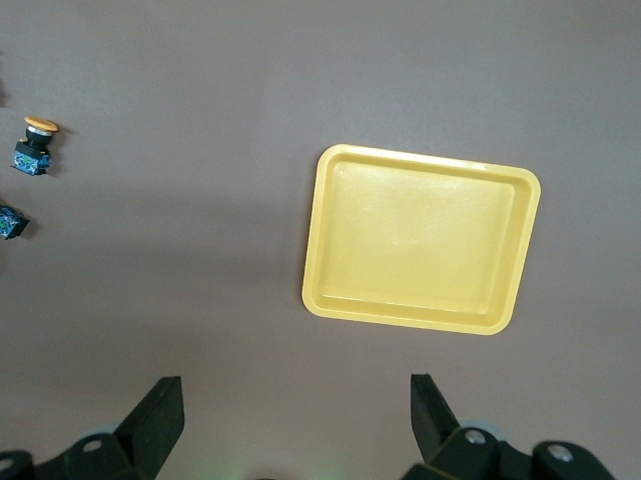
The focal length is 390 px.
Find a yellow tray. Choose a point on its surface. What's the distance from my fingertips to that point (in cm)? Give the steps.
Where the fingertips would meet: pixel (297, 382), depth ≈ 16.4 cm
Yellow tray: pixel (419, 237), depth ≈ 60.8 cm
Forward = object depth - fingertip depth = 60.8 - 16.4 = 44.4 cm
Right of the fingertips ≈ 16.2 cm
Down from the fingertips ≈ -6.6 cm
Straight-line distance = √(forward² + right² + down²) = √(44.4² + 16.2² + (-6.6)²) = 47.7 cm
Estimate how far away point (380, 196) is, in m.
0.595
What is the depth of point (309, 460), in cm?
68.6
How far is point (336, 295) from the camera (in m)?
0.626
